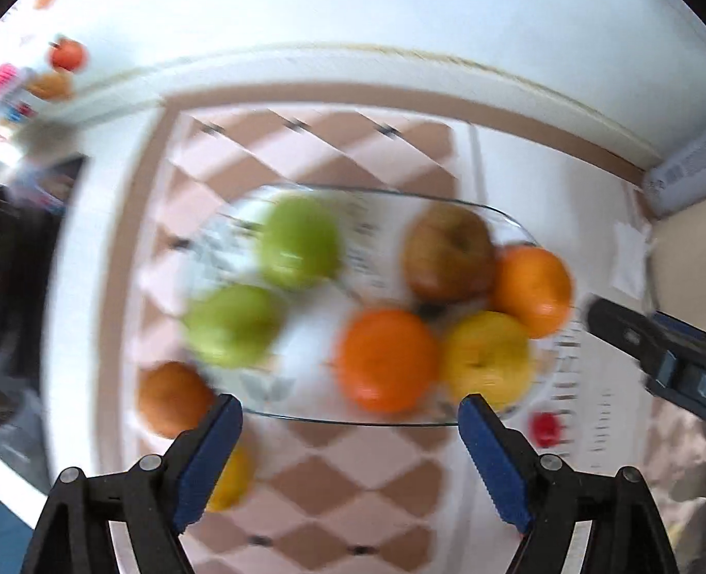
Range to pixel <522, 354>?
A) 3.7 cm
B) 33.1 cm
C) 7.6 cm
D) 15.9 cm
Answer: D)
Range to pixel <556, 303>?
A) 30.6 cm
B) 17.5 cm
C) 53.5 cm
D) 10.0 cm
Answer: B)
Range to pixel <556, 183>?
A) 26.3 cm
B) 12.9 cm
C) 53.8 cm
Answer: A)
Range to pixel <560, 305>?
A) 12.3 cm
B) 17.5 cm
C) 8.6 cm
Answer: B)
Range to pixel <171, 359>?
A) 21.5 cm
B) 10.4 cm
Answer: A)
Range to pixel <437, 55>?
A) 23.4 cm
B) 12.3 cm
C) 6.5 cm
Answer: A)
